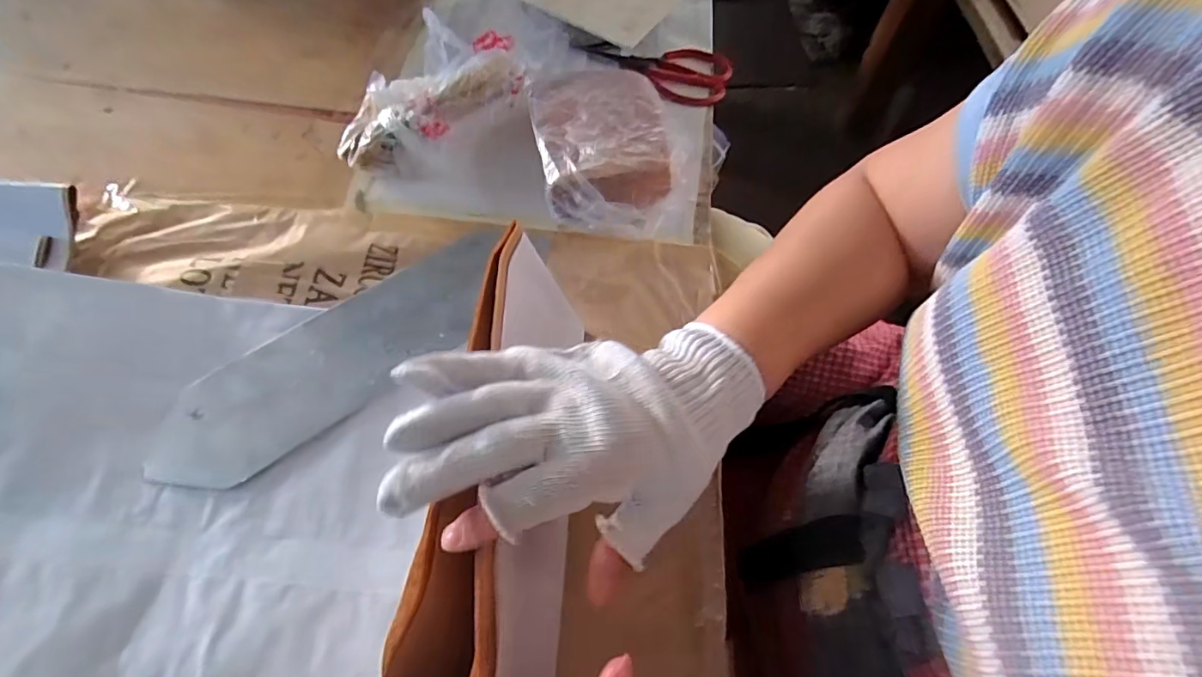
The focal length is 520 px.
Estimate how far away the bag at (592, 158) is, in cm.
50.8
